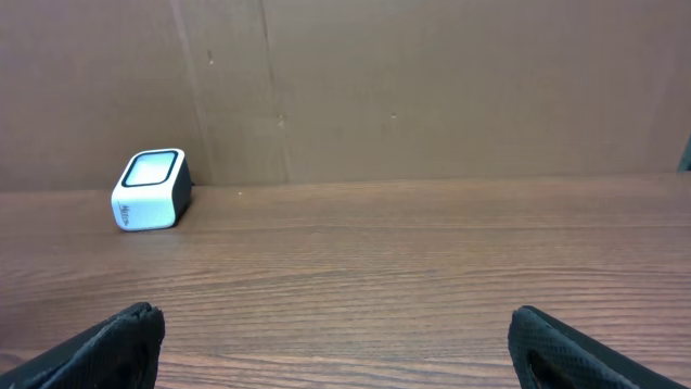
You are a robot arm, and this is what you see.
[request] What is the distance between the camera and the spot at (174, 355)?
A. 0.314 meters
B. 1.072 meters
C. 0.580 meters
D. 1.981 meters
[reply] A. 0.314 meters
[request] the camera and the spot at (511, 348) less than 0.07 meters apart?
A. Yes
B. No
[reply] B. No
[request] How far back from the lens is the spot at (271, 168)?
A. 0.136 meters
B. 0.641 meters
C. 0.295 meters
D. 1.392 meters
[reply] B. 0.641 meters
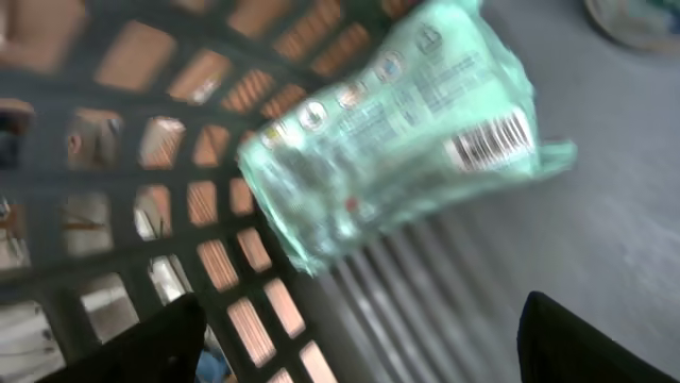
[request] What is the distance between the camera and the spot at (250, 131)?
A. 0.154 meters
B. 0.074 meters
[reply] A. 0.154 meters
[request] the camera and the spot at (581, 230) less than 0.07 meters apart?
A. No
B. Yes
[reply] A. No
[request] How far back from the lens is the spot at (175, 88)?
A. 0.112 meters
B. 0.070 meters
[reply] A. 0.112 meters
